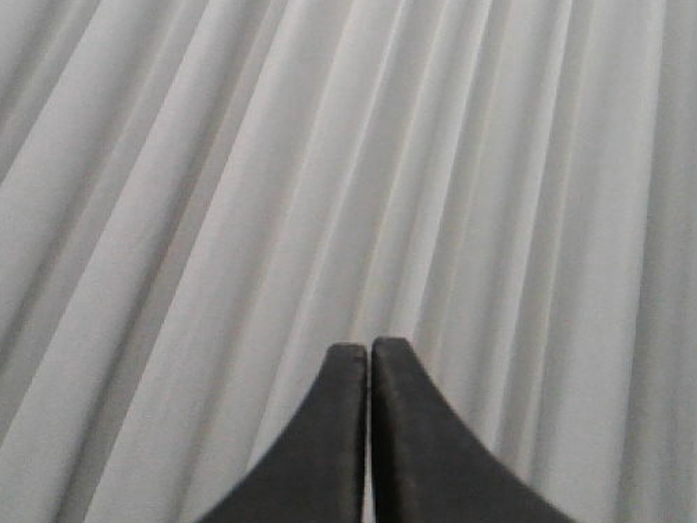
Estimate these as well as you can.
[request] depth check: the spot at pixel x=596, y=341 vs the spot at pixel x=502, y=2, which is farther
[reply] the spot at pixel x=502, y=2
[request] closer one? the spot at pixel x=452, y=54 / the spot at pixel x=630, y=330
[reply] the spot at pixel x=630, y=330
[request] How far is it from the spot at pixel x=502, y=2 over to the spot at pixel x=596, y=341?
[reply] 57.0cm
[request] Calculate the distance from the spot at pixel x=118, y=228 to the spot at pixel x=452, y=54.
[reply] 56.8cm
